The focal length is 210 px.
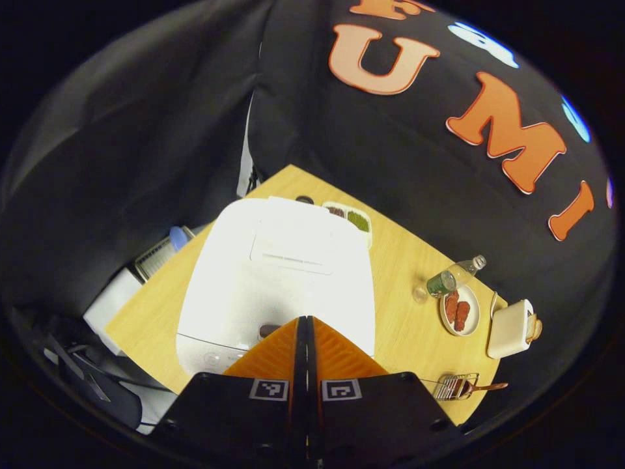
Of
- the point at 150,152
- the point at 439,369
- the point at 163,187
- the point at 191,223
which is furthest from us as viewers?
the point at 191,223

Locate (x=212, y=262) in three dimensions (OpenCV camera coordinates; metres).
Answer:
(-0.115, 0.036, 0.218)

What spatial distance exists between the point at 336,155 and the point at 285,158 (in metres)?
0.316

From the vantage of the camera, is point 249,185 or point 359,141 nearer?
point 359,141

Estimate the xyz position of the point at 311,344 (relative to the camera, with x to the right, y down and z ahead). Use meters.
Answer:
(0.000, 0.073, 0.106)

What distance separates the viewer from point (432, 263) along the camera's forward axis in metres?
0.593

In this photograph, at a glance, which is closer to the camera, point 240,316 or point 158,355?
point 240,316

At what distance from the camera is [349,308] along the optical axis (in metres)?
0.232

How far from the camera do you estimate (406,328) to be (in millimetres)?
423

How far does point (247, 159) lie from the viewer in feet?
3.178

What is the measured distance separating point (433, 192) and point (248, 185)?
96.2 centimetres

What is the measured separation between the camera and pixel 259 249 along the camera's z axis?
0.810 ft

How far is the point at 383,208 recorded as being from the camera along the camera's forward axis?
0.689 meters

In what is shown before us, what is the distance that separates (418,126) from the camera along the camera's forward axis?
0.446 metres

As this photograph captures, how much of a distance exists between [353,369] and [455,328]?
0.568 m

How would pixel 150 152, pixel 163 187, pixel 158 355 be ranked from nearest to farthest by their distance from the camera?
pixel 158 355, pixel 150 152, pixel 163 187

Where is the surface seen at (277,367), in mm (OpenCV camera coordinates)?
(-16, 73, 81)

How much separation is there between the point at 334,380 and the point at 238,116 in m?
0.937

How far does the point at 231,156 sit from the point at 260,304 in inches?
35.21

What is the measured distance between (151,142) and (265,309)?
65.7 cm

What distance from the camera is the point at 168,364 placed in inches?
9.90

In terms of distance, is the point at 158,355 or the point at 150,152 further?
the point at 150,152

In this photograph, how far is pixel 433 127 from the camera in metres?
0.420
